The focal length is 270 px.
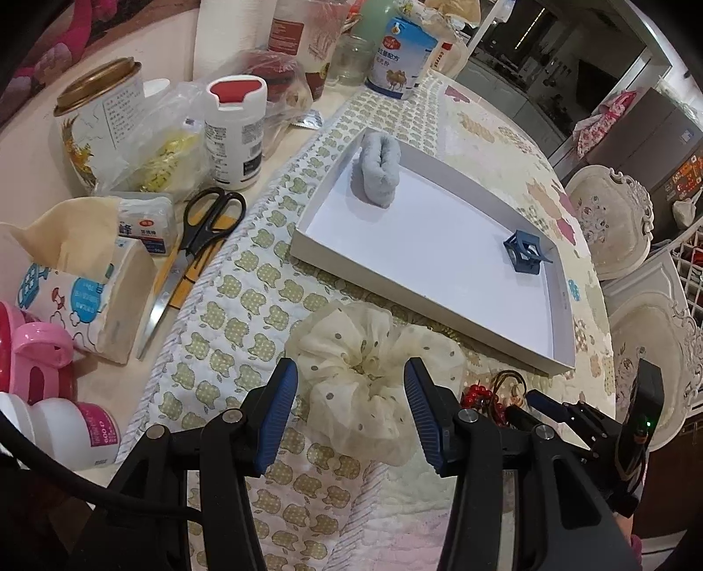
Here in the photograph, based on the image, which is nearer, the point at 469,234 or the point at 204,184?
the point at 204,184

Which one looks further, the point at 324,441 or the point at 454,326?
the point at 454,326

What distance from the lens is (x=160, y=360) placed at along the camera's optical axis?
15.8cm

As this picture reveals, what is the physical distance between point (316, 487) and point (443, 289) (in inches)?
8.13

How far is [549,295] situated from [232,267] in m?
0.398

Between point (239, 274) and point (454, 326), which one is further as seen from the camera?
point (454, 326)

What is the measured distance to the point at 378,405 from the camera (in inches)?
6.13

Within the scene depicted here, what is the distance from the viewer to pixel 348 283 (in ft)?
0.753

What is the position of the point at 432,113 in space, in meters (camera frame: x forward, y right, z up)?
(0.448, 0.167, 0.375)

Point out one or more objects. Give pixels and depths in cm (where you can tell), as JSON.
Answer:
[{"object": "white tray", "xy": [422, 302], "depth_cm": 20.7}, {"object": "gold-lidded tin", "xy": [99, 119]}, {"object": "red cap", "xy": [235, 91], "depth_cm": 15.3}, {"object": "cover stand black scissors", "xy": [207, 233], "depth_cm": 20.3}, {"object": "cream dotted scrunchie", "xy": [364, 382], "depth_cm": 16.3}, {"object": "tissue pack", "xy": [83, 302]}]

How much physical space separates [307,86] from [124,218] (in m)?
0.270

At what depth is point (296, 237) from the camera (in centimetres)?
19.4

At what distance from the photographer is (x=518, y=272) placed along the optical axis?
1.000 ft

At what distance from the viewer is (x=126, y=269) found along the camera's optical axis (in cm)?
13.9

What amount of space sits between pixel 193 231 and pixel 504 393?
0.332 meters

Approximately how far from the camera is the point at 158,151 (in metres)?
0.163

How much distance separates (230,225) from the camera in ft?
0.715

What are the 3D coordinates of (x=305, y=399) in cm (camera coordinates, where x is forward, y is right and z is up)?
(18.0, -3.2, -7.4)
